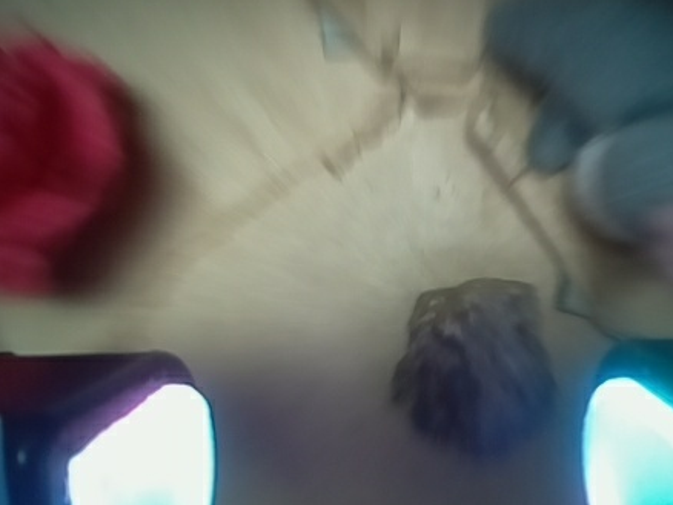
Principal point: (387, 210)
Using the camera axes x right, y down, z forward, what are the x, y, z coordinates of the small dark brown faceted rock in centimetres? Answer: 1.8, 3.2, 10.4
Taking the camera as the origin, where is the red ruffled paper flower? Express it as x, y, z in centimetres along x right, y down, z forward. Answer: -6.5, -0.3, 8.4
